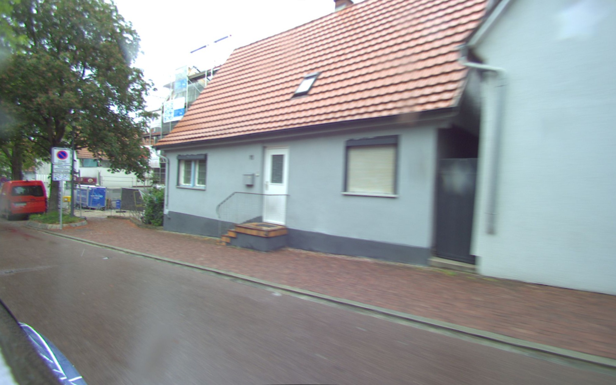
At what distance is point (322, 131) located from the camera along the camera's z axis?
7229 millimetres

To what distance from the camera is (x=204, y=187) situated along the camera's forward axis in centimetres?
1059

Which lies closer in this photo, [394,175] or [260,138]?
[394,175]

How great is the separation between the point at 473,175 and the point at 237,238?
18.4 ft

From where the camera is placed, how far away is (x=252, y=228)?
8778 millimetres

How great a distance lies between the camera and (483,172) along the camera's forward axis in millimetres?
5276

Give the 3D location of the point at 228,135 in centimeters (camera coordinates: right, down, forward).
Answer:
(-221, -161, 947)

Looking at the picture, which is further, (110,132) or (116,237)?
(110,132)

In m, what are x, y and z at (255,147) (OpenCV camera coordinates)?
(-1.34, -1.20, 8.96)

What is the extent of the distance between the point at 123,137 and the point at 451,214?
714 inches

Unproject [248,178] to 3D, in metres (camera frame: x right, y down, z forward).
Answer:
(-1.54, -0.36, 8.96)

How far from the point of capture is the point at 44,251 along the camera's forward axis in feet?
28.3

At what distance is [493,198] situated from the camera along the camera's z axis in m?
5.09

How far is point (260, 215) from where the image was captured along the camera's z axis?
29.1 feet

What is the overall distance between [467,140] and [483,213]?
304 centimetres

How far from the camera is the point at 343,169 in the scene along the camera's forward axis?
7030 mm

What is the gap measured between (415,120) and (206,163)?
22.9ft

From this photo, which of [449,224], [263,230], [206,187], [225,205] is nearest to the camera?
[449,224]

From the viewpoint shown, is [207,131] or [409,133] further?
[207,131]

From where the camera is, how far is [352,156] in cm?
692

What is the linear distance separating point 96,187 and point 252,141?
3189 centimetres

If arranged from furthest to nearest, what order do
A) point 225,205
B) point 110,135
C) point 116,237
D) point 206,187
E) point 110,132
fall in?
point 110,132
point 110,135
point 116,237
point 206,187
point 225,205

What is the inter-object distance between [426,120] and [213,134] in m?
6.71
